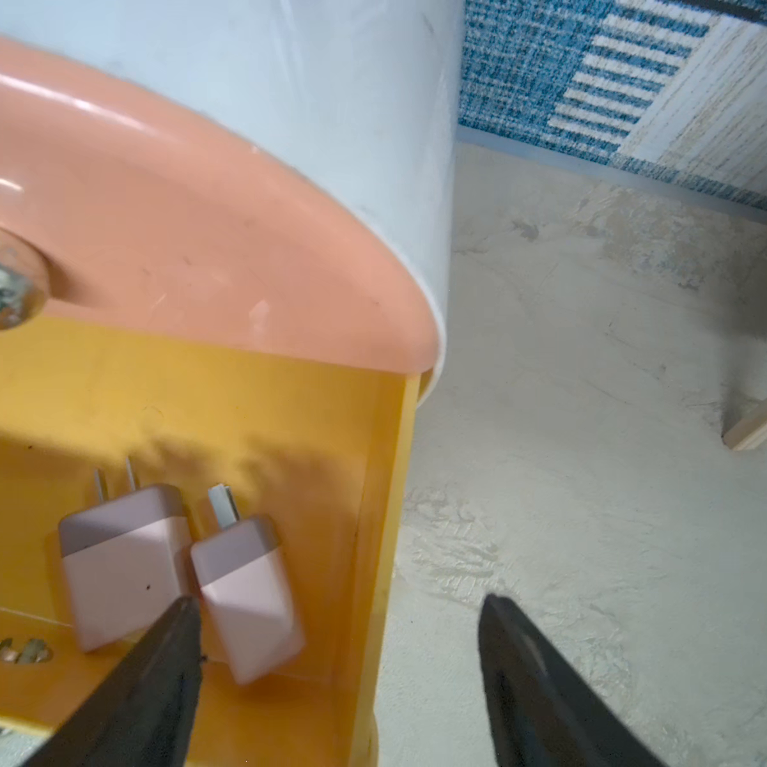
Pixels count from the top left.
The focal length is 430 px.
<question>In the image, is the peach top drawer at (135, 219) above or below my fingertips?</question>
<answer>above</answer>
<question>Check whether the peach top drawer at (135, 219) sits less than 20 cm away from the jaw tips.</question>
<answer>yep</answer>
